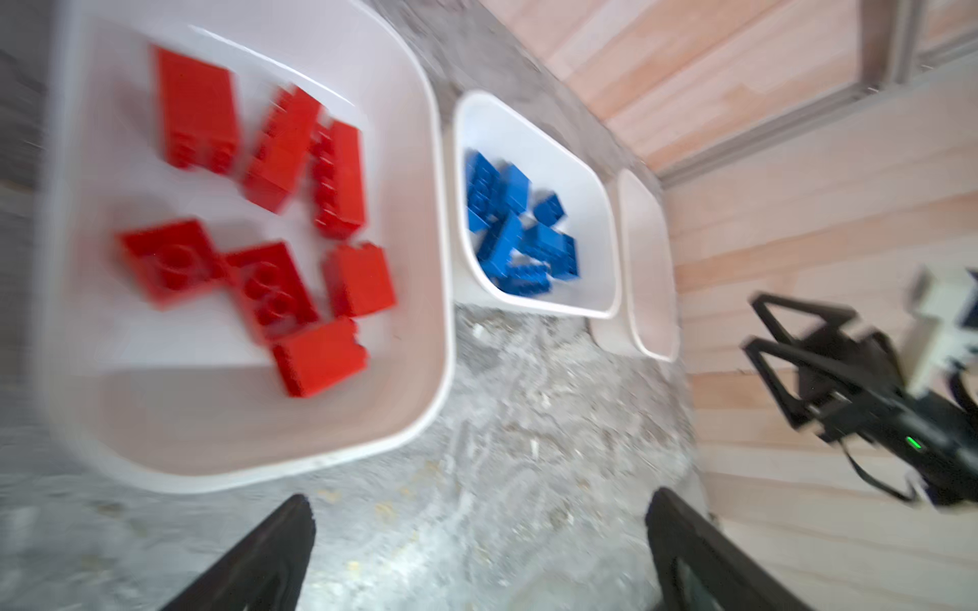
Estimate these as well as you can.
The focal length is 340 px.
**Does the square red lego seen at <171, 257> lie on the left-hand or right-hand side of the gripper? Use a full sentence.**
To bring the tool in line with the square red lego seen at <171, 257>, nudge it left.

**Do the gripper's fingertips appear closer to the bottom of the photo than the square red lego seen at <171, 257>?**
Yes.

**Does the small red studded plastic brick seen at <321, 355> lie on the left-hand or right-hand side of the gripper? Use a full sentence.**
To bring the tool in line with the small red studded plastic brick seen at <321, 355>, nudge it left.

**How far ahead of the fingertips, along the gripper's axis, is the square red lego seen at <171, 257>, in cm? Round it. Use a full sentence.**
Ignoring sideways offset, the square red lego seen at <171, 257> is ahead of the fingertips along the gripper's axis by 10 cm.

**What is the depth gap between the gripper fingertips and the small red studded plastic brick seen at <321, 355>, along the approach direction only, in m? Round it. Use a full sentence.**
The fingertips would draw level with the small red studded plastic brick seen at <321, 355> after a forward move of 0.10 m.

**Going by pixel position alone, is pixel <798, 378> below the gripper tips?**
No.

